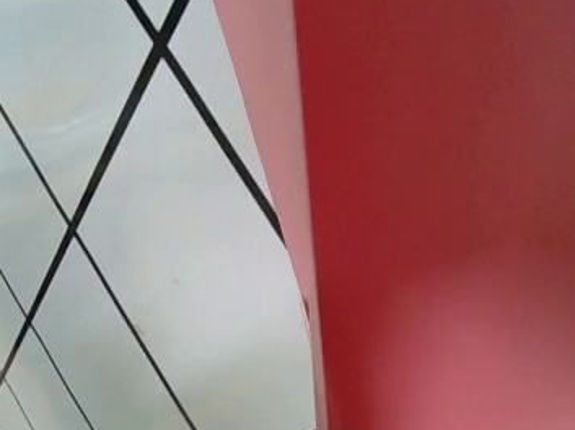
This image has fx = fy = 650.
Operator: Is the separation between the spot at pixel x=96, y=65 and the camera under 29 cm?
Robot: Yep.
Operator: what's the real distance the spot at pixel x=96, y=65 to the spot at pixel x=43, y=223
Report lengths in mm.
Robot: 91 mm.
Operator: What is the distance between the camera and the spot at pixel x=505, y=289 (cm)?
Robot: 10.3 cm.
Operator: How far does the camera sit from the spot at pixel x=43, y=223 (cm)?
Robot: 24.9 cm.
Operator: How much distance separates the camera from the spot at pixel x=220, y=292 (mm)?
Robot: 175 mm.
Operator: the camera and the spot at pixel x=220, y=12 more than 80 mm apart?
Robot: Yep.
